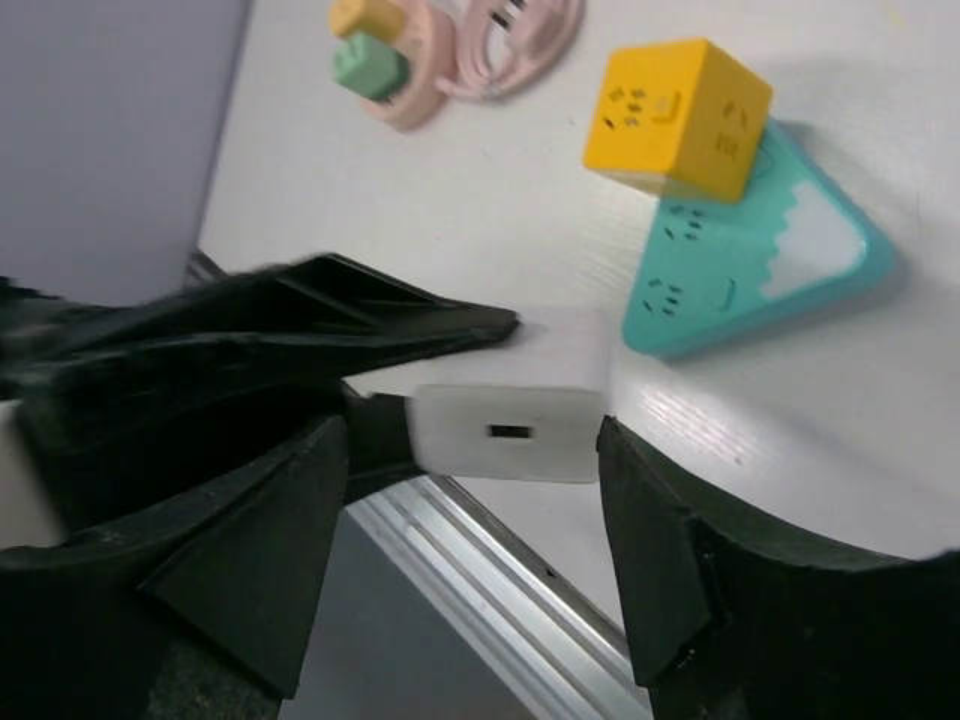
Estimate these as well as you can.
[request] Using the usual image convention with the origin at the top-left corner, which has a greater row index: the teal mountain-shaped power strip or the yellow cube located at column 681, row 113?
[reply] the teal mountain-shaped power strip
[request] If each half of the frame held a separate inventory, which half's inventory, right or left, would be missing the teal mountain-shaped power strip?
[reply] left
[request] Which of the mint-green plug or the teal mountain-shaped power strip would a right-to-left scan of the image pass over first?
[reply] the teal mountain-shaped power strip
[request] After mirroring the image left-to-right, would the yellow cube located at column 681, row 113 sit to the right or left of the mint-green plug?
[reply] left
